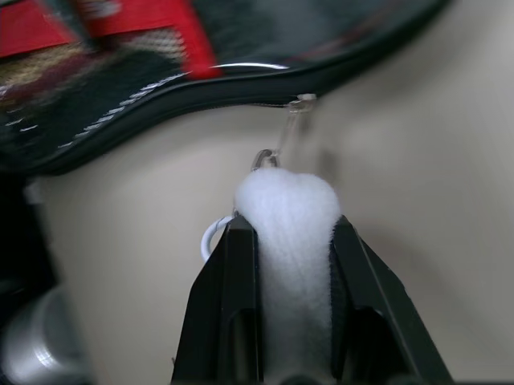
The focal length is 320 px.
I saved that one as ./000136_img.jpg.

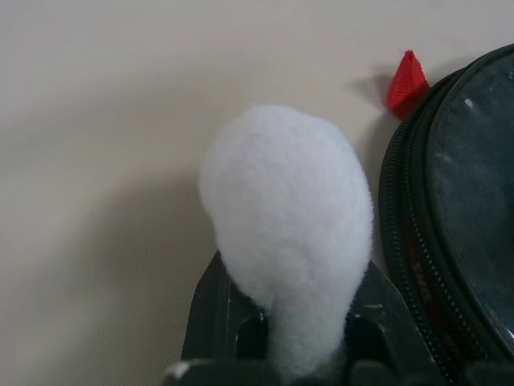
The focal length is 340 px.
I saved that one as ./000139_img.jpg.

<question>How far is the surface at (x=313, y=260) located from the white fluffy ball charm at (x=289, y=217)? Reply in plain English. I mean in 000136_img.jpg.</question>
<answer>The segment joining the surface at (x=313, y=260) and the white fluffy ball charm at (x=289, y=217) has a length of 1.1 cm.</answer>
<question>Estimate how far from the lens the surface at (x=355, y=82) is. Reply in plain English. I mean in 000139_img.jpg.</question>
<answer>The depth at the surface at (x=355, y=82) is 15.9 cm.</answer>
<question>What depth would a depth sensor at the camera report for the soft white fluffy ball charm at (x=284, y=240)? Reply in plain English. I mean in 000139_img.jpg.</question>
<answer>Along the camera's viewing axis, the soft white fluffy ball charm at (x=284, y=240) is 5.6 cm out.</answer>
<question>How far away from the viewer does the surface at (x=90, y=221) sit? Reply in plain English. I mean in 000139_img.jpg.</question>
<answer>The surface at (x=90, y=221) sits 10.6 cm from the camera.</answer>
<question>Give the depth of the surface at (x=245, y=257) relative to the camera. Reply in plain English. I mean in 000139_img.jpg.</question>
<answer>The surface at (x=245, y=257) has a depth from the camera of 6.1 cm.</answer>
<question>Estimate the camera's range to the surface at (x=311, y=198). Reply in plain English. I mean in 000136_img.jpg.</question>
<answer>The distance from the camera to the surface at (x=311, y=198) comes out to 7.7 cm.</answer>
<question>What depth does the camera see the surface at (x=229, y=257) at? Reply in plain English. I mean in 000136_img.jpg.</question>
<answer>The surface at (x=229, y=257) has a depth from the camera of 6.6 cm.</answer>
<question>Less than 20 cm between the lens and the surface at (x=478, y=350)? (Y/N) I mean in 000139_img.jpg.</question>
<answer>Y</answer>
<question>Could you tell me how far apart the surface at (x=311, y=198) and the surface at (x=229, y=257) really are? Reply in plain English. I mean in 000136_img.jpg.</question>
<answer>The surface at (x=311, y=198) and the surface at (x=229, y=257) are 2.5 cm apart.</answer>
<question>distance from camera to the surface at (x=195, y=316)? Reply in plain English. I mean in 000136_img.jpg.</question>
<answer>The camera is separated from the surface at (x=195, y=316) by 6.0 cm.</answer>
